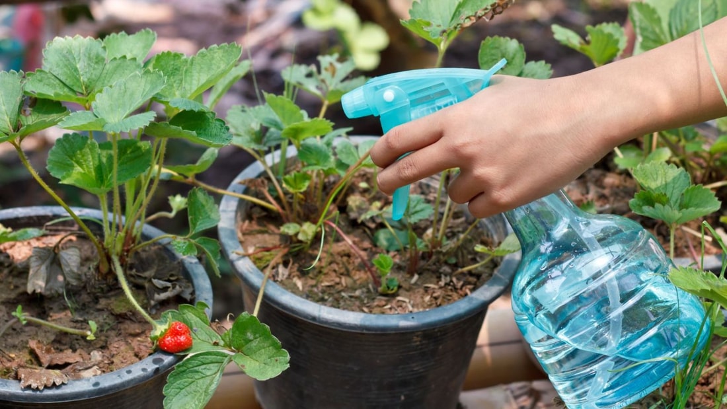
Measure longest side of the plant stem seen at (67, 207). About 4.6 in
The green leaf seen at (96, 162) — real length? About 2.9 in
The spray bottle nozzle is how far from the camera? About 30.3 in
Estimate, in the real 3D scene, the distance from the spray bottle nozzle seen at (414, 100) to the green leaf seen at (96, 162). About 9.1 in
